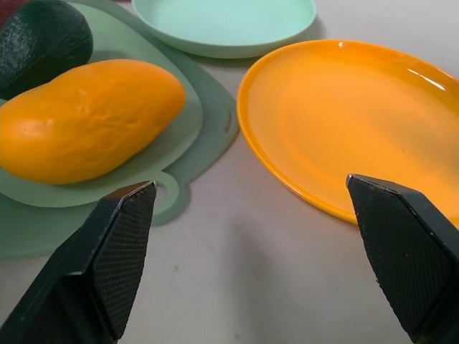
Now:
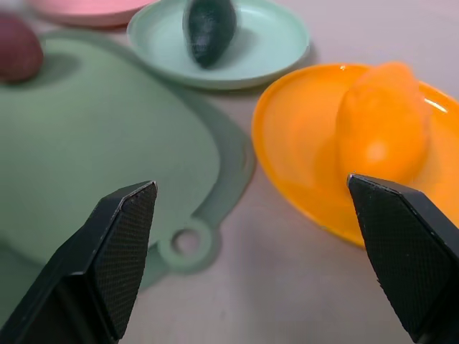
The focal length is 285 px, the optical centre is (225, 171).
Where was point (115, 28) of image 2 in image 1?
out of view
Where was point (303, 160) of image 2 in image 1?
[288, 130]
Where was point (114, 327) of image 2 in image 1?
on the gripper
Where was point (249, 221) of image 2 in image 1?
[221, 182]
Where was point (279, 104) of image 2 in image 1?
[272, 74]
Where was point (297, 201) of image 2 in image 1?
[271, 165]
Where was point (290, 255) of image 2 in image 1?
[258, 219]
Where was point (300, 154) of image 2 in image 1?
[286, 123]
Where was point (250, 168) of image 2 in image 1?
[232, 133]
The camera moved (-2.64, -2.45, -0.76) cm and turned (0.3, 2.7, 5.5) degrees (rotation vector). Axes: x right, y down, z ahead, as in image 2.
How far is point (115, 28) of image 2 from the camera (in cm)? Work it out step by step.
Same point in image 1: out of view, so can't triangulate
Depth ≈ 32.7 cm
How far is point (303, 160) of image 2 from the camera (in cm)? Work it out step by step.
Same point in image 1: (288, 130)
Lens distortion: small
Without the rotation = (288, 130) rotated by (-0.3, -2.7, -5.5) degrees = (270, 127)
Disparity in x = 270 - 303 = -33 px
Pixels from centre = 270 - 225 = 45 px
Depth = (focal length · move right - pixels from centre · move ahead) / disparity = (285 · (-2.64) - 45 · (-0.76)) / (-33) = (-752.4 - (-34.2)) / (-33) = -718.2 / (-33) = 21.8 cm
